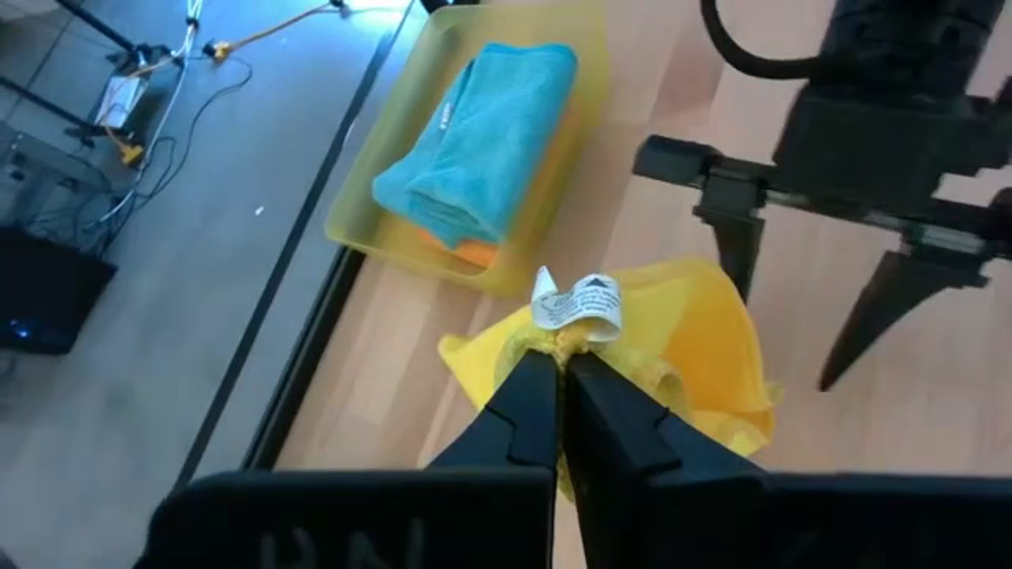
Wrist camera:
Would you say the teal towel @ (x=454, y=184) is wider than 0.3 m? True or false?
false
Which one is closer up, the yellow towel @ (x=683, y=294) or the white care label?
the white care label
how far away is the teal towel @ (x=454, y=184) from the camera in this shot
~0.381 m
Q: distance between the white care label @ (x=592, y=301) and the teal towel @ (x=454, y=184)?
~0.296 m
